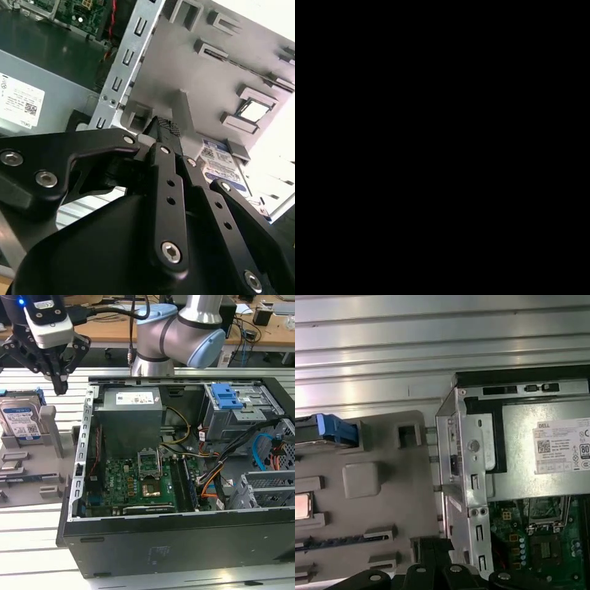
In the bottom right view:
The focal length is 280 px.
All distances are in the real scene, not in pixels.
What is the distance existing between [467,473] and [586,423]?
0.357 ft

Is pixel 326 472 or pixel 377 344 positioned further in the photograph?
pixel 377 344

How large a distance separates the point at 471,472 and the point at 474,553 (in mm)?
59

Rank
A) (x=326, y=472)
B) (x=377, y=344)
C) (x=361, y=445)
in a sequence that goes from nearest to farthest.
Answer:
(x=361, y=445) < (x=326, y=472) < (x=377, y=344)

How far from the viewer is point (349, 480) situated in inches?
8.82

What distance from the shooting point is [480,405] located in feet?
0.707

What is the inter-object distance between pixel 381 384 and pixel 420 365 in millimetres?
61

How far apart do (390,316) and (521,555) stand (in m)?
0.367

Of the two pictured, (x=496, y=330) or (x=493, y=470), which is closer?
(x=493, y=470)

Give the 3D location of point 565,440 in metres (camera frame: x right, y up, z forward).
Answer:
(0.098, 0.002, 0.234)

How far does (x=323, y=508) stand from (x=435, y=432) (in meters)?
0.181

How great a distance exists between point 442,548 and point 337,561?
0.877 ft

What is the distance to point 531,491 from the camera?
0.229 m

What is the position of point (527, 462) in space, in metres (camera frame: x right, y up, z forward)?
(0.067, -0.017, 0.229)

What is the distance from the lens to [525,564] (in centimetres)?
36.6

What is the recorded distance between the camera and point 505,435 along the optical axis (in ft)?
0.746

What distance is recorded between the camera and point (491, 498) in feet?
0.734

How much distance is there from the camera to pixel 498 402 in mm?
219

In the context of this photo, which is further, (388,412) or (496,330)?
(496,330)

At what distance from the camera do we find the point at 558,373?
224 millimetres

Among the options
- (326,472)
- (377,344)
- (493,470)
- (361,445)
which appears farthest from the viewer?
(377,344)

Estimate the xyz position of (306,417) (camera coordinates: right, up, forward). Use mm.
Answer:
(-111, 21, 217)

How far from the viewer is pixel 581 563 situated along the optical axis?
0.377 metres
